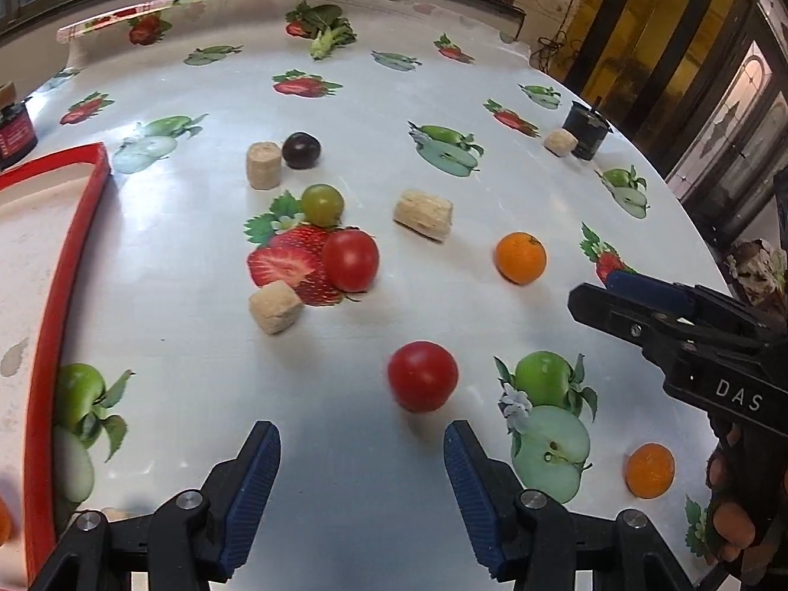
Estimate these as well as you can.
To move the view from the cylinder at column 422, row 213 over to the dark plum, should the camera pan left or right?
Left.

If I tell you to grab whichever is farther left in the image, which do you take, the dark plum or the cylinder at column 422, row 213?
The dark plum.

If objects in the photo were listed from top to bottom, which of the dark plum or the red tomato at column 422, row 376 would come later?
The red tomato.

